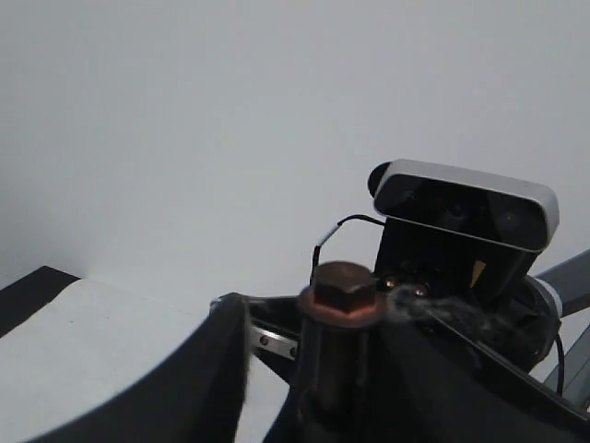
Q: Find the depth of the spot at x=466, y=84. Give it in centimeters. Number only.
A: 52.5
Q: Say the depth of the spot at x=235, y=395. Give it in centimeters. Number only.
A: 10.6
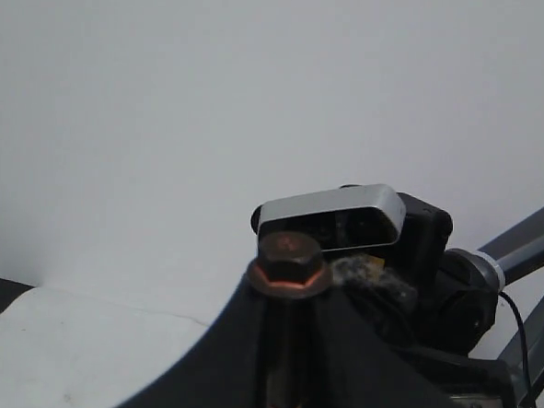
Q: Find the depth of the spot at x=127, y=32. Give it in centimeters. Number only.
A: 55.9
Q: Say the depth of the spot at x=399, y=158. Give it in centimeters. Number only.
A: 56.3
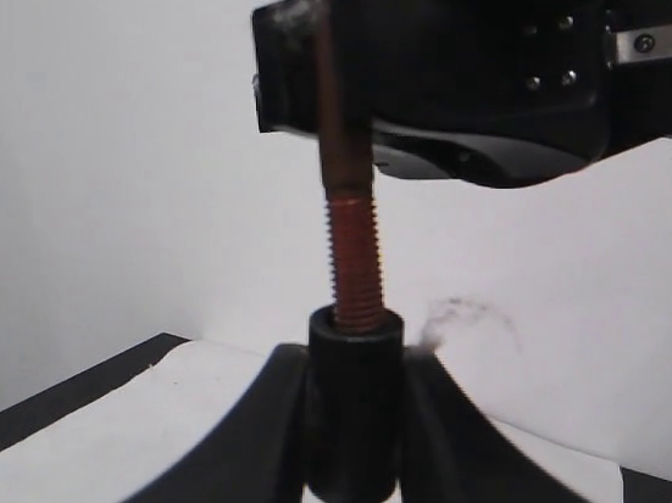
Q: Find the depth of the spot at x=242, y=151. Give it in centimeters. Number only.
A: 71.5
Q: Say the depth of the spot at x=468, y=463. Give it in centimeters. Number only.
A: 7.8
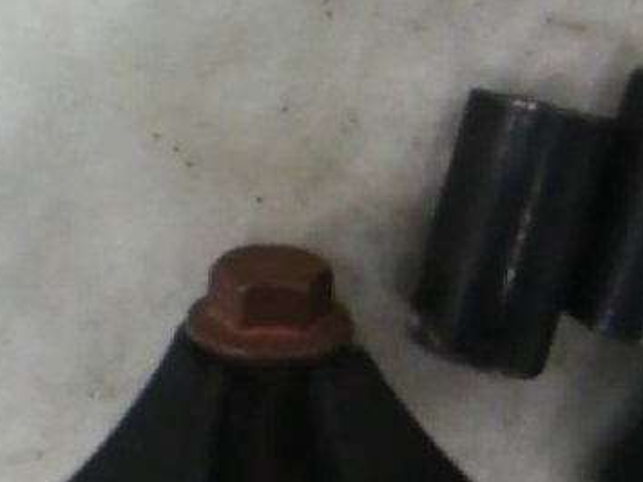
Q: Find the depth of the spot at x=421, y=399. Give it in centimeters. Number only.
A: 12.8
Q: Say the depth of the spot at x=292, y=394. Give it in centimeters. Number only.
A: 10.7
